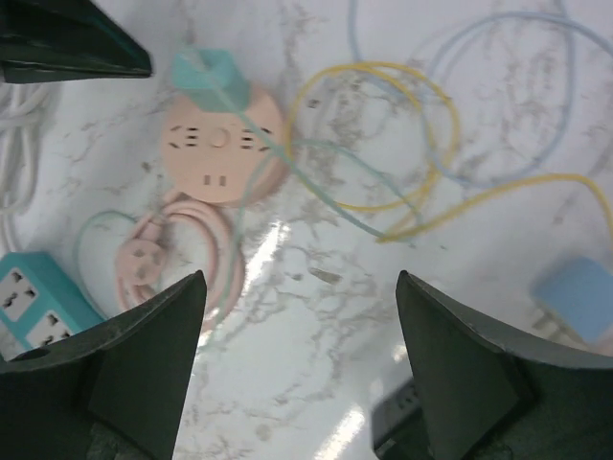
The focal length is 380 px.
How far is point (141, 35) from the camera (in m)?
0.338
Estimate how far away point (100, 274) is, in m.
0.329
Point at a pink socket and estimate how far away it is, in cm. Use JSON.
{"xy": [212, 153], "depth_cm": 28.8}
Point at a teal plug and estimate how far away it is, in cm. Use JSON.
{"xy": [215, 64], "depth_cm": 24.7}
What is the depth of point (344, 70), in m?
0.305
